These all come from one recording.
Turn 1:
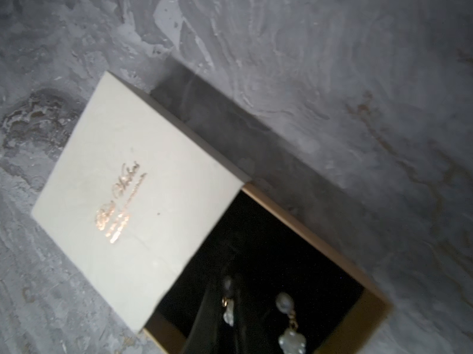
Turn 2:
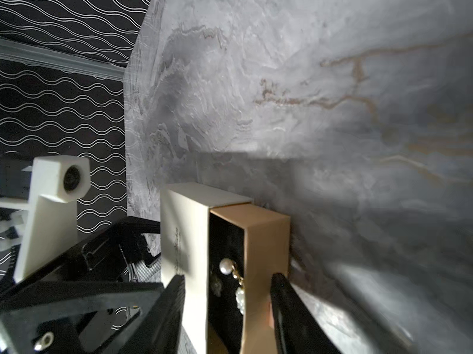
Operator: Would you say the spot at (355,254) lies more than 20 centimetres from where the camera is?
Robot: no
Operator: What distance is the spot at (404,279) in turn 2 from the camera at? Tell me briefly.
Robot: The depth is 7.1 centimetres.
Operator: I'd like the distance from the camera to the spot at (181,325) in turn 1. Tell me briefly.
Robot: It's roughly 11.2 centimetres from the lens.
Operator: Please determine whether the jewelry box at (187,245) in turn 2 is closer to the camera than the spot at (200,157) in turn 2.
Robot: yes
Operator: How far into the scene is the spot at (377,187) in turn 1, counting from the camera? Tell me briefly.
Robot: I'd say 11.0 centimetres.
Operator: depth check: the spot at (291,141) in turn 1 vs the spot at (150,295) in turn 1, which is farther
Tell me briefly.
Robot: That's the spot at (291,141) in turn 1.
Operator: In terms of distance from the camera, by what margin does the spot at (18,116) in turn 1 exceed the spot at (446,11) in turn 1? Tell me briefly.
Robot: It's 5.2 centimetres farther away.
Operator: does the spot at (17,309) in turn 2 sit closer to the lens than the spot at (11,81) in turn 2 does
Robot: yes
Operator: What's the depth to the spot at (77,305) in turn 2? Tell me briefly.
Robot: I'd estimate 11.7 centimetres.
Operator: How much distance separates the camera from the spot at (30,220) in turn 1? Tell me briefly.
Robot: Approximately 15.5 centimetres.
